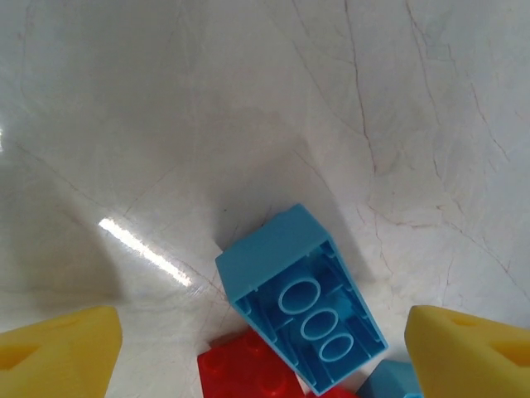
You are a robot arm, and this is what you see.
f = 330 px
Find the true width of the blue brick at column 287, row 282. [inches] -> My estimate is 1.2 inches.
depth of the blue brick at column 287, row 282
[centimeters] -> Roughly 8.8 centimeters.
